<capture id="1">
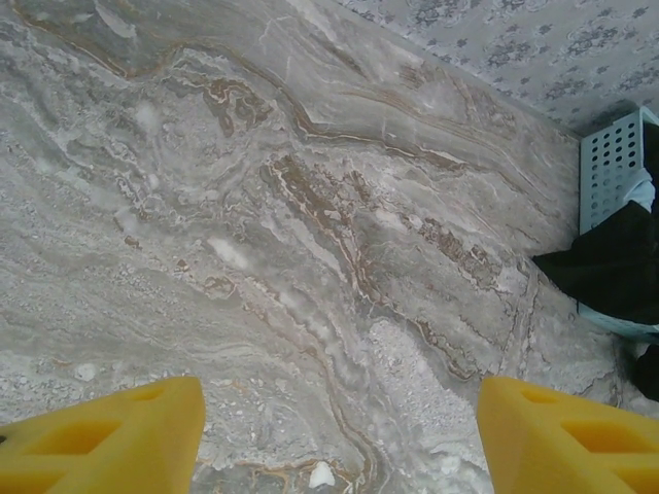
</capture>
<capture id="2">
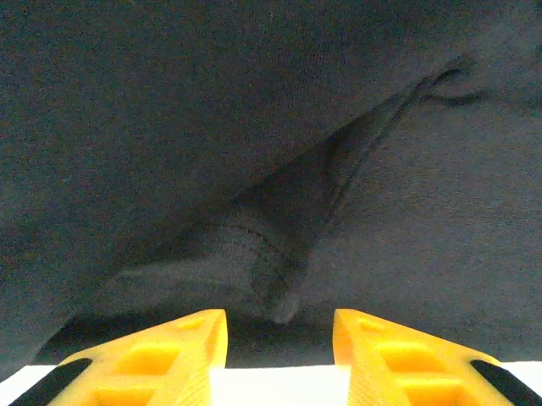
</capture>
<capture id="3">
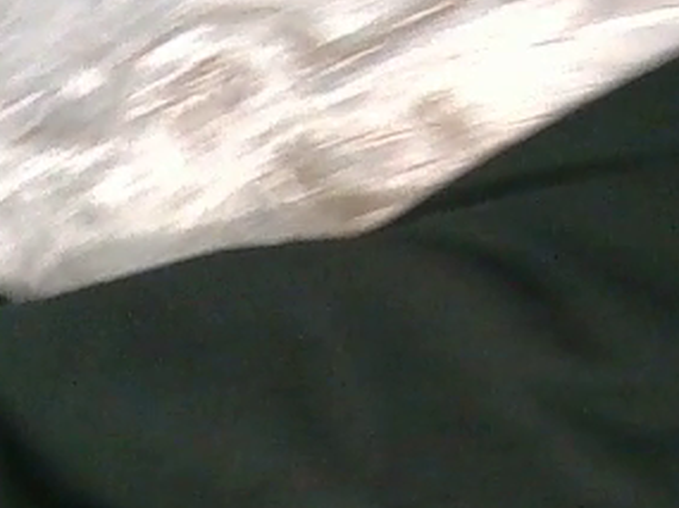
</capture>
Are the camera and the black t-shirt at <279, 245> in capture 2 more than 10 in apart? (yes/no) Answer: no
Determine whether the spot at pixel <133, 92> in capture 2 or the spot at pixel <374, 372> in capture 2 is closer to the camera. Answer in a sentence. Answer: The closer one is the spot at pixel <374, 372> in capture 2.
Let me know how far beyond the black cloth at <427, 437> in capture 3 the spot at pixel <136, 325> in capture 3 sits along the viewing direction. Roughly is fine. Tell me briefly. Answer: 3 in farther.
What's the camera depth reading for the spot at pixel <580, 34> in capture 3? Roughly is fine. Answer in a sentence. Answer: The spot at pixel <580, 34> in capture 3 sits about 13 in away.
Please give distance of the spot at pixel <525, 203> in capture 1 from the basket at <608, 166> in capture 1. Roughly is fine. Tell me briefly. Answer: Looks like 6 in.
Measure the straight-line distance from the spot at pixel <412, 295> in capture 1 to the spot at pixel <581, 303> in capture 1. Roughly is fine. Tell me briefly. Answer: About 11 in.
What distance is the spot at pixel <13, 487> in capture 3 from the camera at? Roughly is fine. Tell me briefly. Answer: Close to 14 in.
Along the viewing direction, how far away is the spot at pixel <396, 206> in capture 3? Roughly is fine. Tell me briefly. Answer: About 14 in from the camera.
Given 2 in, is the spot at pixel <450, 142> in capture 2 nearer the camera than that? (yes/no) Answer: no
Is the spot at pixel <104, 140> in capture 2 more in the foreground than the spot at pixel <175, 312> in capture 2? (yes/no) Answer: yes
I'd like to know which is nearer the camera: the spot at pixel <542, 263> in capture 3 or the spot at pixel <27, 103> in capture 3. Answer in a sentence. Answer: The spot at pixel <542, 263> in capture 3 sits closer.
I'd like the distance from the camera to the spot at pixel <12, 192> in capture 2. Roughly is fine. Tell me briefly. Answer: Looks like 4 in.
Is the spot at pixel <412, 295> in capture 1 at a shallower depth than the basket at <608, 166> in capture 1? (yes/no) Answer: yes
